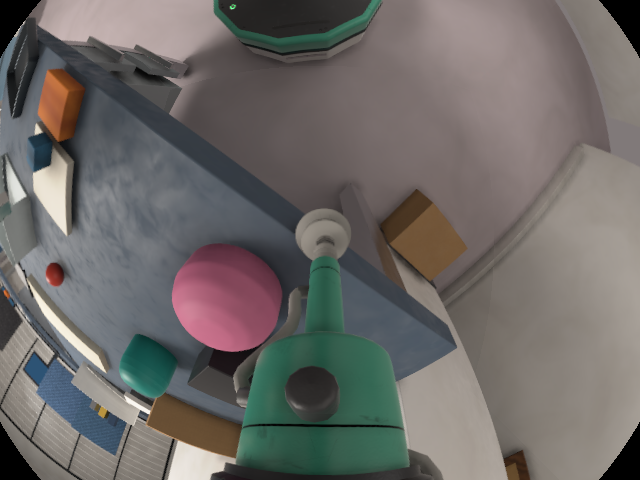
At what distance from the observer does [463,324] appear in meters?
1.00

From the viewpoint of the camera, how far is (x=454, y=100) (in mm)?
697

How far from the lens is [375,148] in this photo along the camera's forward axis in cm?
83.5

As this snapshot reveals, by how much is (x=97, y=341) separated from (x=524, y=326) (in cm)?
166.8

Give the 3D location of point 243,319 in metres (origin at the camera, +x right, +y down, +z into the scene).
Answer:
(-0.058, 0.060, 0.153)

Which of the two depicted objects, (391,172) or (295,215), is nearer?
(295,215)

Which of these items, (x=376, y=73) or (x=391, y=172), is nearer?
(x=376, y=73)

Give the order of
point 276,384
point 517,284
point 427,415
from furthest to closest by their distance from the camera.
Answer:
point 517,284 → point 427,415 → point 276,384

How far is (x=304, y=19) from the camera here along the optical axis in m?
0.41

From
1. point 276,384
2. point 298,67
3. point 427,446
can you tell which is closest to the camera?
point 276,384

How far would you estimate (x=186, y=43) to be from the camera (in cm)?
57.1

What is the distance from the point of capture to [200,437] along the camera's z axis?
43.7 centimetres

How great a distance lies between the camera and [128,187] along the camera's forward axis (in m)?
0.15

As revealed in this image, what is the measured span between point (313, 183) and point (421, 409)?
33.83 inches

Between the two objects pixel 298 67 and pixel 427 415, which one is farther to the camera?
pixel 298 67

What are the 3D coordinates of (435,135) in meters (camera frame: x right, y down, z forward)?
(0.494, -0.447, 0.787)

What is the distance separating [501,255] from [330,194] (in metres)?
1.06

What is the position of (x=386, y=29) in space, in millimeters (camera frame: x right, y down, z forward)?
(264, -835, 568)

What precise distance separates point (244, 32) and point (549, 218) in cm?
166.8

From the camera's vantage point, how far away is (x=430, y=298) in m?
0.87

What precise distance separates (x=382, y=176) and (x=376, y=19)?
697 mm

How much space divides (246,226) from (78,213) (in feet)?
0.85

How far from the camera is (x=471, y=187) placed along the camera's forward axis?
2.923 ft
